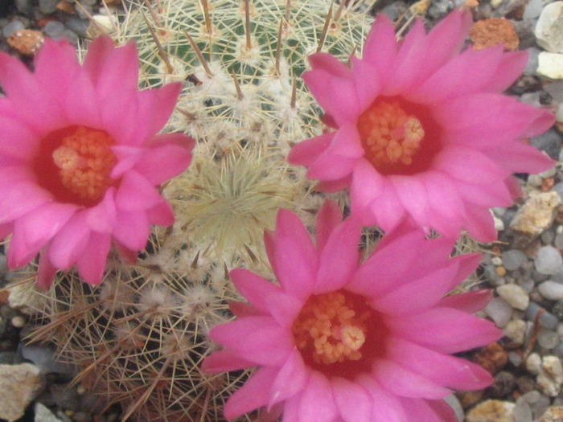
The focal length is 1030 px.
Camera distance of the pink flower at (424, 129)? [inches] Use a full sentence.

The depth of the pink flower at (424, 129) is 7.3 in.

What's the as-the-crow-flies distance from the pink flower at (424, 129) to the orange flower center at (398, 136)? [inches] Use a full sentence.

From the pink flower at (424, 129) to the orange flower center at (398, 136) it is 0.3 in.

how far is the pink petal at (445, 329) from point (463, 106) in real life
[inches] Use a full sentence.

The distance from point (463, 106) to the pink petal at (445, 329) is 1.5 in.

